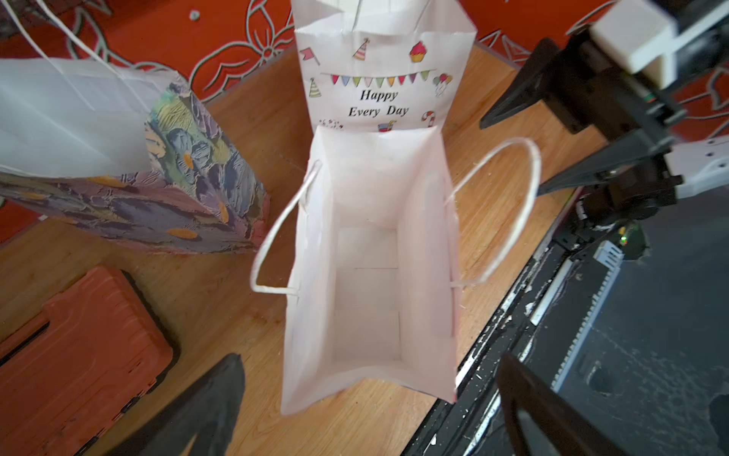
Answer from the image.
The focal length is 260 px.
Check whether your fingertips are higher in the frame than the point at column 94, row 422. Yes.
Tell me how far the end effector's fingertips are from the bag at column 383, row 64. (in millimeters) About 321 millimeters straight-line.
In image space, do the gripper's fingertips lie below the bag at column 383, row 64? Yes.
